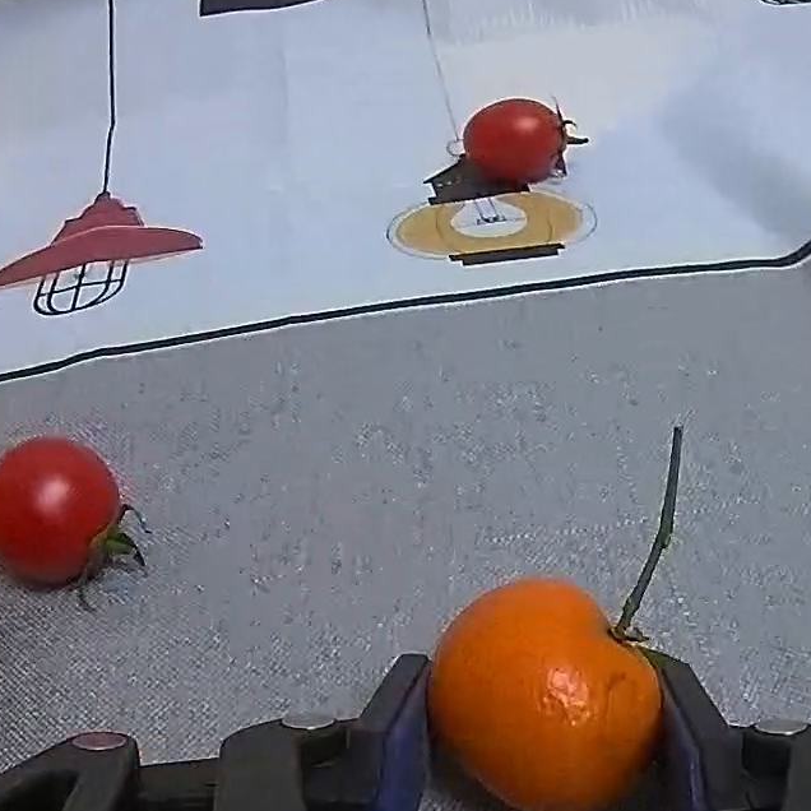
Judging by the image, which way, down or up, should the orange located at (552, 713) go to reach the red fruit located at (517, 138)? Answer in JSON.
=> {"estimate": "up"}
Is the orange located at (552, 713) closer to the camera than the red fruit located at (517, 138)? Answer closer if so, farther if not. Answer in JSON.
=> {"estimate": "closer"}
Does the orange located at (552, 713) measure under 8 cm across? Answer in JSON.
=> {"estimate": true}
